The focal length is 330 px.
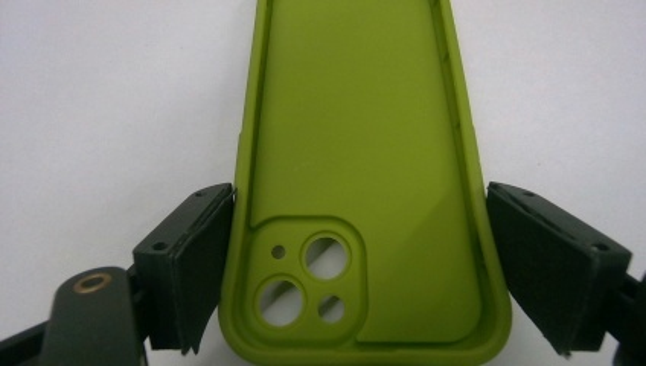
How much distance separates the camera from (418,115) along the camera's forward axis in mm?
104

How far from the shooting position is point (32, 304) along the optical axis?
111 millimetres

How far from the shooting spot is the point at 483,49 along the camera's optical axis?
13.8 cm

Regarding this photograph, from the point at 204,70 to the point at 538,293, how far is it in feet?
0.461

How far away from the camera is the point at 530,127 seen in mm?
125

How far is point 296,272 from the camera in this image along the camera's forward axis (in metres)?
0.086

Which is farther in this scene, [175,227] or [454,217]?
[454,217]

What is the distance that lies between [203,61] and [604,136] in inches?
6.39

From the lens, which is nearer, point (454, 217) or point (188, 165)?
point (454, 217)

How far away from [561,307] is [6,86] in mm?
214

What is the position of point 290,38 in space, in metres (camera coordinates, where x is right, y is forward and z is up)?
(-0.012, 0.123, 0.054)

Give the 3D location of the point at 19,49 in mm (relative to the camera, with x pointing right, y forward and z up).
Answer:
(-141, 152, 62)

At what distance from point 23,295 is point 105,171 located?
0.049 metres

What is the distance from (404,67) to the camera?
115 millimetres

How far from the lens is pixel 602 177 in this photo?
0.117 m

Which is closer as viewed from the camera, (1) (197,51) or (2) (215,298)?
(2) (215,298)

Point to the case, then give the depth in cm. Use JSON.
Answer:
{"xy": [358, 115], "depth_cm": 10.5}

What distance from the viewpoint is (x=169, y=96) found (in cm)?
13.8
